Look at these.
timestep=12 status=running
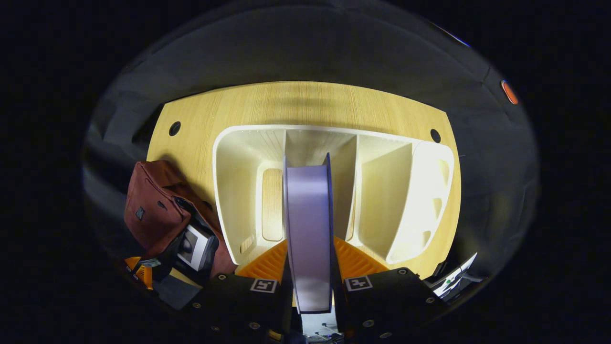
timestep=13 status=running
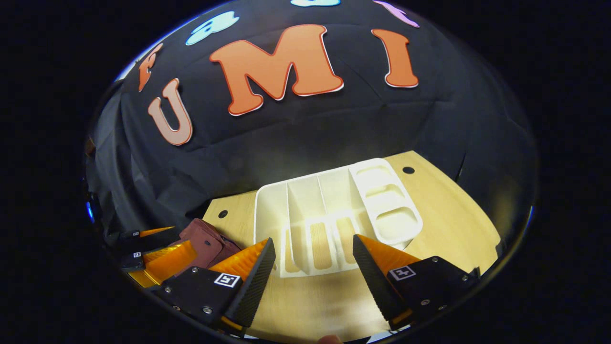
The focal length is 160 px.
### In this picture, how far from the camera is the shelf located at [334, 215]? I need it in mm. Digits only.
458

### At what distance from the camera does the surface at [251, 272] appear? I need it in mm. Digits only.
81

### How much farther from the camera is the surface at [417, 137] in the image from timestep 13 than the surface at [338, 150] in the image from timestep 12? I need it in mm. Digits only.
322

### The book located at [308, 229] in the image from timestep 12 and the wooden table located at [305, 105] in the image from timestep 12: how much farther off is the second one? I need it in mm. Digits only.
231

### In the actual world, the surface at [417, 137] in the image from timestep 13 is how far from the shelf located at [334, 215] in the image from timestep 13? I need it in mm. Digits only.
540

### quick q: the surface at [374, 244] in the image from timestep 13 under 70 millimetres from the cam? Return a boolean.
False

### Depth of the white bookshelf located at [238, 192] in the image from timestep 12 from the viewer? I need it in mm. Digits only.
230

